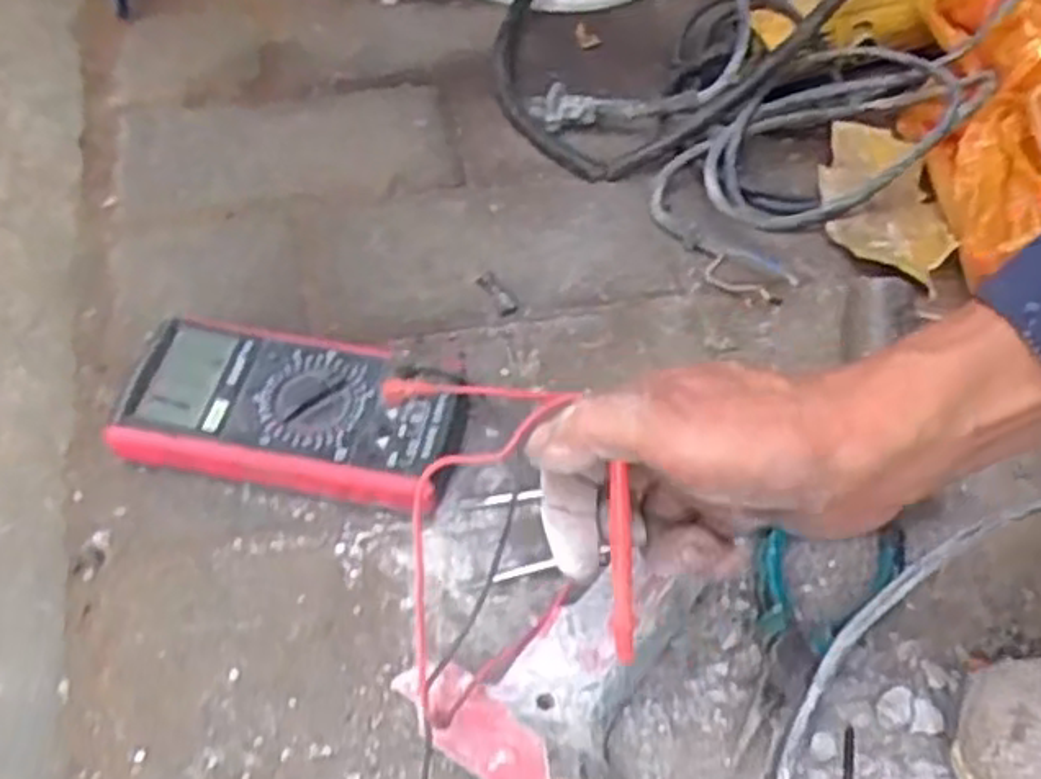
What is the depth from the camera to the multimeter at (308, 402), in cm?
52.7
